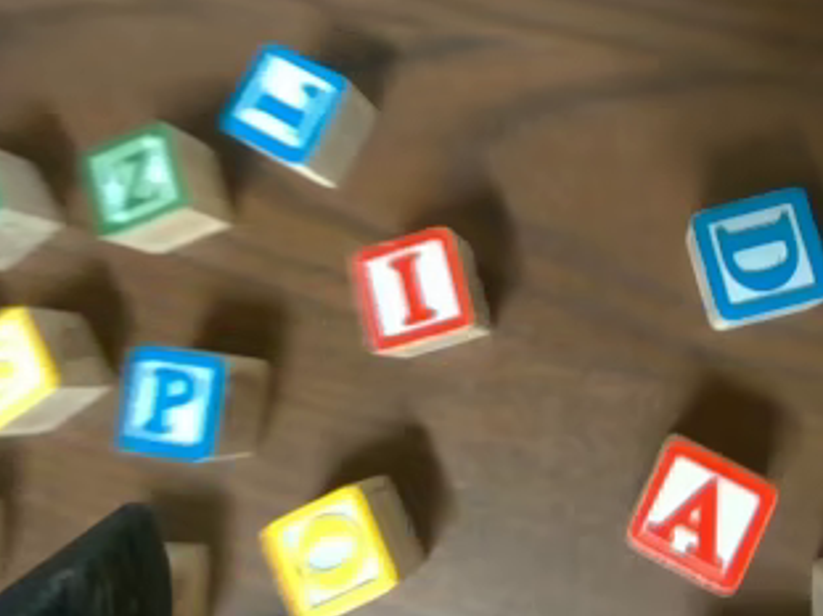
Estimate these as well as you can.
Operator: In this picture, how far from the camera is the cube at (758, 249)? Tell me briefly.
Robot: Estimated at 22.3 cm.
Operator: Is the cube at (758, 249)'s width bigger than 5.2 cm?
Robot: no
